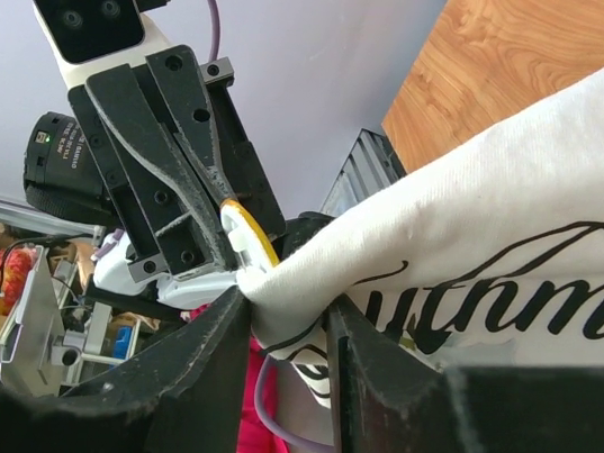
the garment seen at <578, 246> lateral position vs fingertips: 0.080m right.
